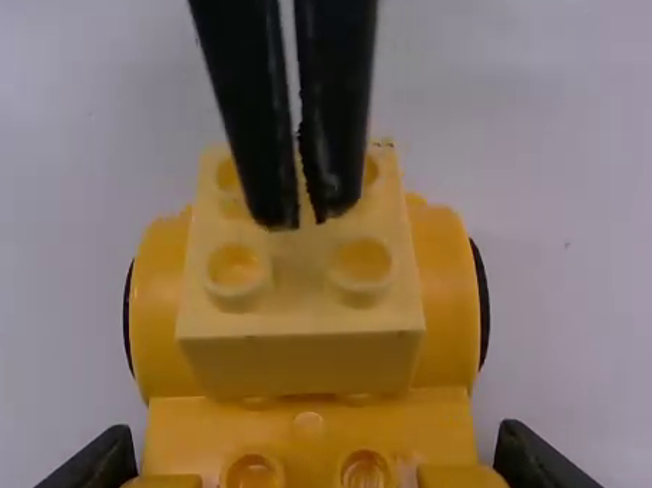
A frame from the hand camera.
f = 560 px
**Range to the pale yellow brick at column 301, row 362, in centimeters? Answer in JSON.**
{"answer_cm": 7.8}

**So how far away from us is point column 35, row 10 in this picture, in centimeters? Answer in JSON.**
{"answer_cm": 18.8}

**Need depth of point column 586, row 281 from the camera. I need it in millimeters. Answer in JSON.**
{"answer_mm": 124}

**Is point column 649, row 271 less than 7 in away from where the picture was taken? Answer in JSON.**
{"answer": true}

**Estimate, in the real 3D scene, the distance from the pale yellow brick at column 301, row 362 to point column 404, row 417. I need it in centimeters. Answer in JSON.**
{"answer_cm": 2.1}

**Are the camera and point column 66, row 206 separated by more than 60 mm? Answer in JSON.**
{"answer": true}

